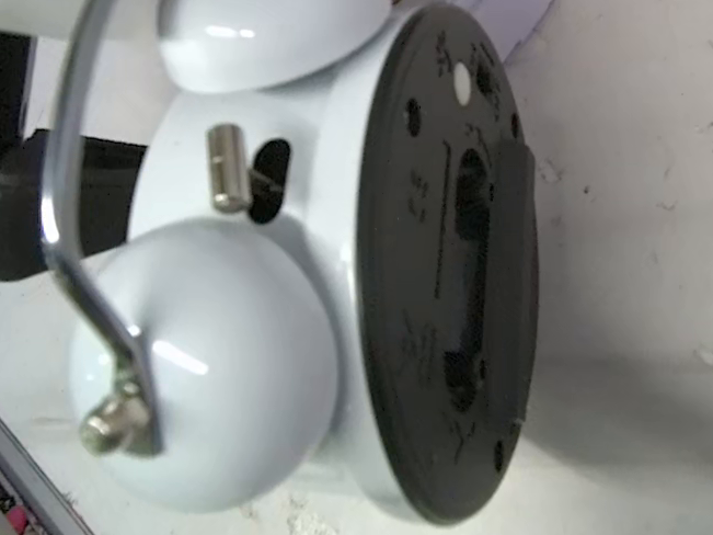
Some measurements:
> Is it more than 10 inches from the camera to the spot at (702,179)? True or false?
false
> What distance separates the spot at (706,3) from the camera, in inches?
6.5 inches
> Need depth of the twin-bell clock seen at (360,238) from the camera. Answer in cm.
10.2 centimeters
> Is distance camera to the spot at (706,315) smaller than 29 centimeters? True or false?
true
